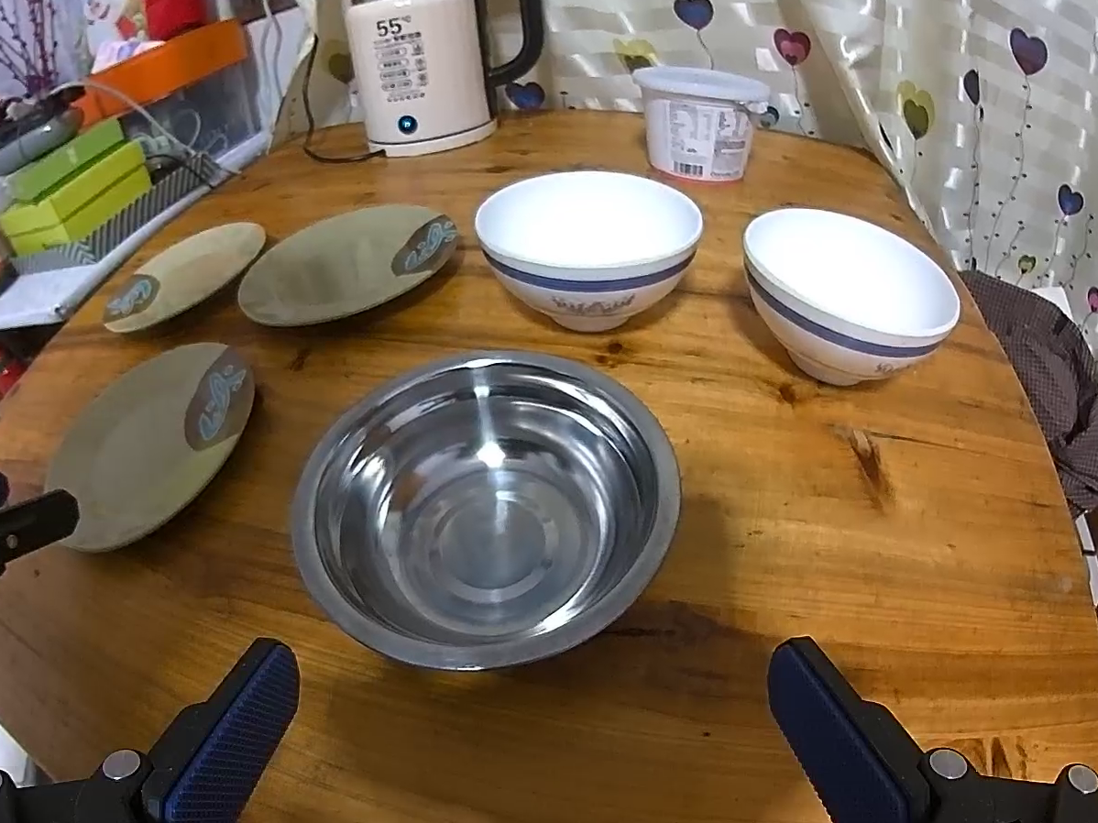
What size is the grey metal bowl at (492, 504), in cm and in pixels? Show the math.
True size ≈ 12.8 cm
Opposite edges: (295, 548), (677, 471)
Apparent size = √((677 − 295)² + (548 − 471)²) = 390 px
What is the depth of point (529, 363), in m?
0.216
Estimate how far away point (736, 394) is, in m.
0.253
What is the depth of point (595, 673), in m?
0.179
